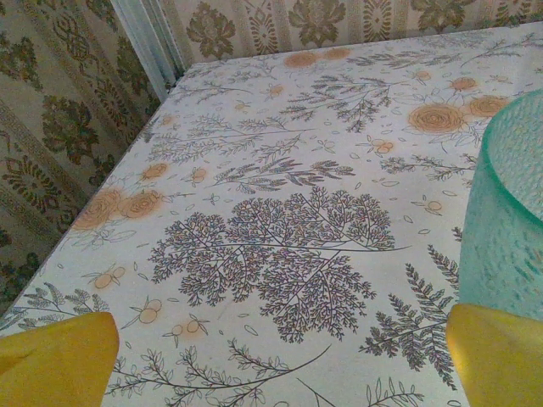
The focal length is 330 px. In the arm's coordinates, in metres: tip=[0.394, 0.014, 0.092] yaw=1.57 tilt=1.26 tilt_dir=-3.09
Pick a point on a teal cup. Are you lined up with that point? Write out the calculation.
Teal cup: pixel (509, 230)
Spot straight below the gripper: (311, 401)
Gap right in the image: about 0.063 m
Gap up in the image: about 0.012 m
Image right, in the arm's axes = (cos(yaw), sin(yaw)) = (cos(1.57), sin(1.57)) = (0.001, 1.000)
Image up, in the arm's axes = (-sin(yaw), cos(yaw)) = (-1.000, 0.001)
Move = gap right * image right + gap up * image up = 0.063 * (0.001, 1.000) + 0.012 * (-1.000, 0.001) = (-0.012, 0.063) m
Target = tip + move = (0.394, 0.014) + (-0.012, 0.063) = (0.382, 0.077) m
Length of the move = sqrt((-0.012)^2 + 0.063^2) = 0.064 m
Lined up (within 0.02 m)? 0.064 >= 0.02, so no
